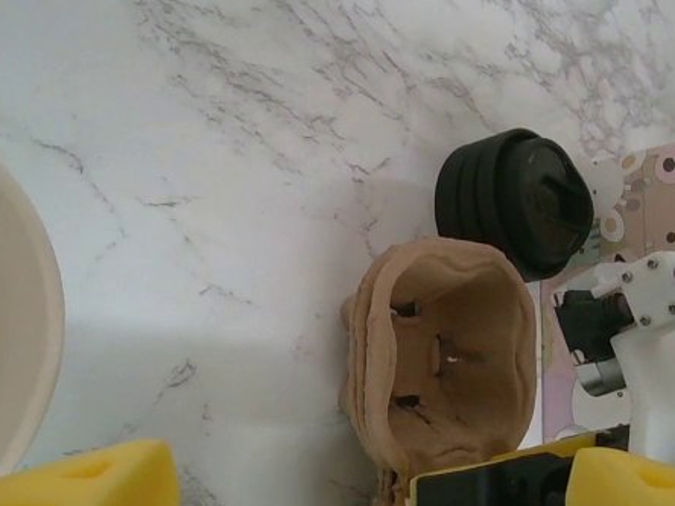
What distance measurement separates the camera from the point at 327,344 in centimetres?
29.2

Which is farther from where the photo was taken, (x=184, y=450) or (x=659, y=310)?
(x=184, y=450)

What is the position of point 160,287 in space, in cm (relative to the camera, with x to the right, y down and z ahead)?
(-7.2, 1.5, 24.7)

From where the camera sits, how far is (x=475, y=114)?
0.377m

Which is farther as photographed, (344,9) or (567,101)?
(567,101)

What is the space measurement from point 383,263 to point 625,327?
0.327 ft

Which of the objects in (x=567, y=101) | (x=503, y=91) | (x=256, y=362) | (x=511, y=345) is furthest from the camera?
(x=567, y=101)

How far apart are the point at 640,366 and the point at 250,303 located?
0.537ft

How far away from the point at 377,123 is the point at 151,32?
0.124 m

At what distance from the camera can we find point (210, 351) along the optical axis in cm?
25.7

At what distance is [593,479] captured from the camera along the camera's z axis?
81 millimetres

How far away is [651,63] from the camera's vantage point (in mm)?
532

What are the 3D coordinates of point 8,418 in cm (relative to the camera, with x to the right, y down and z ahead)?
(-5.7, 2.9, 10.4)

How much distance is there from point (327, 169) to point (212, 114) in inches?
2.51

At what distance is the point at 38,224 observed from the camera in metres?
0.108

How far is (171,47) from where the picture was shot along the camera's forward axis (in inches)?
10.34

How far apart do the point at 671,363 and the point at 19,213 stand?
17.5 centimetres

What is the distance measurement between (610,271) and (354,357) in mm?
106

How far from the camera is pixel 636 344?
0.572ft

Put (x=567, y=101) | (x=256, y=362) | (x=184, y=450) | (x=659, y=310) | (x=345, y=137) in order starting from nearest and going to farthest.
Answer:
1. (x=659, y=310)
2. (x=184, y=450)
3. (x=256, y=362)
4. (x=345, y=137)
5. (x=567, y=101)

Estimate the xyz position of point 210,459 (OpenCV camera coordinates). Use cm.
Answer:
(-5.4, 8.8, 25.0)

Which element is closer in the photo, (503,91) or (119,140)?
(119,140)

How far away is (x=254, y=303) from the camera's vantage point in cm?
27.2
